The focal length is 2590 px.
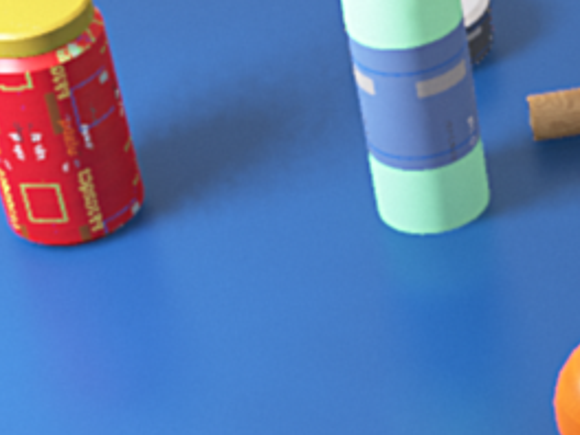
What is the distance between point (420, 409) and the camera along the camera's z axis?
4.110 feet

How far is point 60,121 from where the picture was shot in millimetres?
1367

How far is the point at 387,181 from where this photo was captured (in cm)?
136.5

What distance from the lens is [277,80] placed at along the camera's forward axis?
1525 mm
